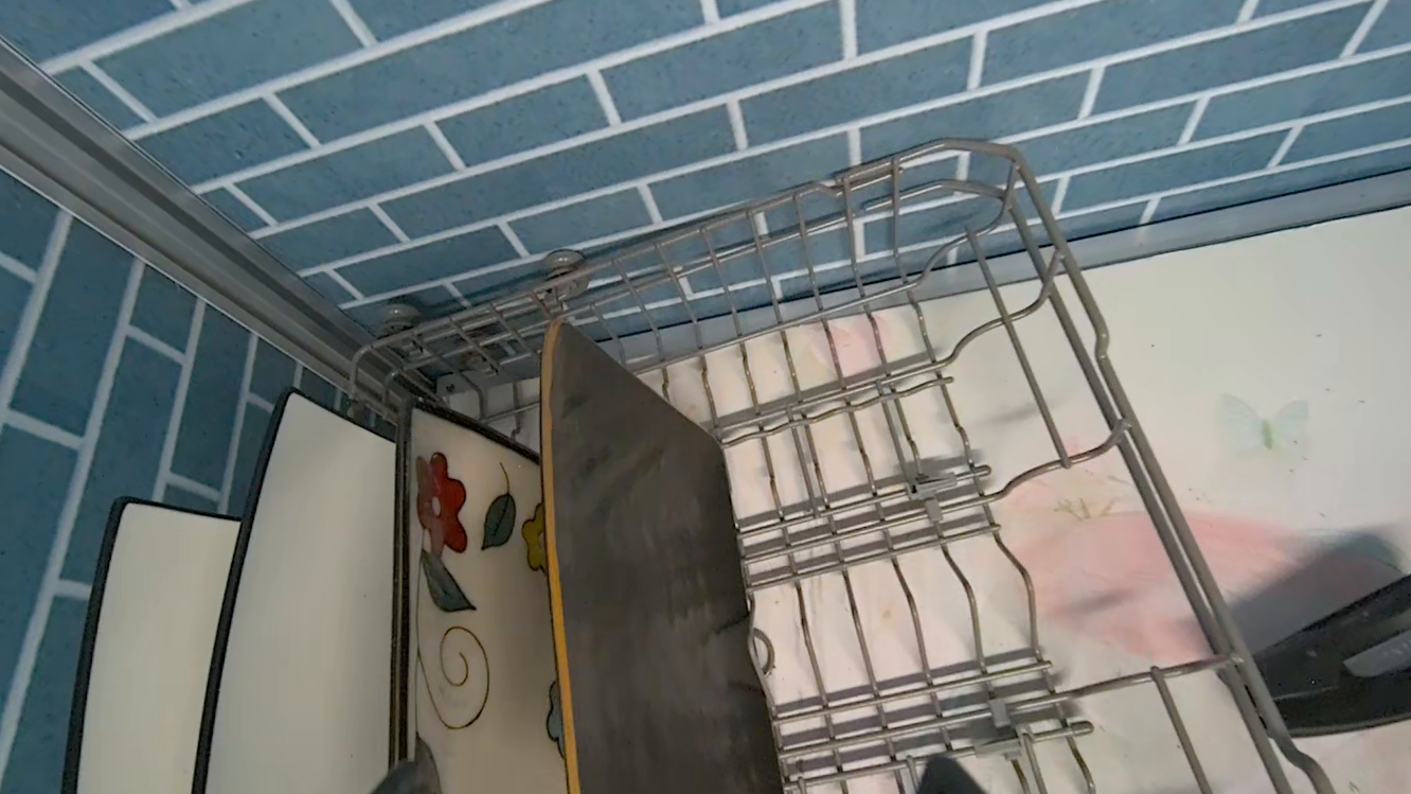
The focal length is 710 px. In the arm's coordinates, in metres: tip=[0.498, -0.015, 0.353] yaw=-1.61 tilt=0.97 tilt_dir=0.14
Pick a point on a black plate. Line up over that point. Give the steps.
Black plate: pixel (646, 598)
Going straight down, the gripper lands at: (831, 764)
Error right in the image ~ -0.062 m
Error up in the image ~ 0.059 m
Image right, in the arm's axes = (cos(yaw), sin(yaw)) = (cos(-1.61), sin(-1.61)) = (-0.039, -0.999)
Image up, in the arm's axes = (-sin(yaw), cos(yaw)) = (0.999, -0.039)
Move = error right * image right + error up * image up = -0.062 * (-0.039, -0.999) + 0.059 * (0.999, -0.039) = (0.061, 0.060) m
Target = tip + move = (0.498, -0.015) + (0.061, 0.060) = (0.559, 0.045) m
Length of the move = sqrt(0.061**2 + 0.060**2) = 0.086 m
Lined up before moving (within 0.02 m)? 0.086 >= 0.02, so no
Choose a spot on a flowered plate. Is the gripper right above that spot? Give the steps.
Flowered plate: pixel (467, 564)
Going straight down, the gripper lands at: (831, 764)
Error right in the image ~ -0.135 m
Error up in the image ~ 0.071 m
Image right, in the arm's axes = (cos(yaw), sin(yaw)) = (cos(-1.61), sin(-1.61)) = (-0.039, -0.999)
Image up, in the arm's axes = (-sin(yaw), cos(yaw)) = (0.999, -0.039)
Move = error right * image right + error up * image up = -0.135 * (-0.039, -0.999) + 0.071 * (0.999, -0.039) = (0.076, 0.132) m
Target = tip + move = (0.498, -0.015) + (0.076, 0.132) = (0.574, 0.117) m
Length of the move = sqrt(0.076**2 + 0.132**2) = 0.152 m
Lined up (within 0.02 m)? 0.152 >= 0.02, so no
